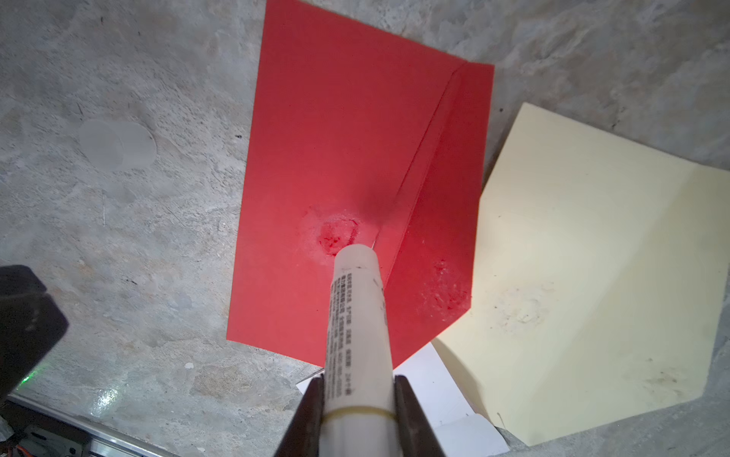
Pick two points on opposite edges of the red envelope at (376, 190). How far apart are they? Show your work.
Physical span ≈ 14.2 cm
Edge pixels: (245, 175), (478, 202)
Apparent span = √((478 − 245)² + (202 − 175)²) = 235 px
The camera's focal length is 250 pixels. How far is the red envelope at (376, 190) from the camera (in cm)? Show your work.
Depth = focal length × physical span / apparent span = 250 × 14.2 / 235 = 15.1 cm
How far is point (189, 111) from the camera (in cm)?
15.7
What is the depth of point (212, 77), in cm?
15.0
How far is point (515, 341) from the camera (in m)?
0.194
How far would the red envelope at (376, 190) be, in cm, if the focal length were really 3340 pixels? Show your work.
Depth = focal length × physical span / apparent span = 3340 × 14.2 / 235 = 201.8 cm
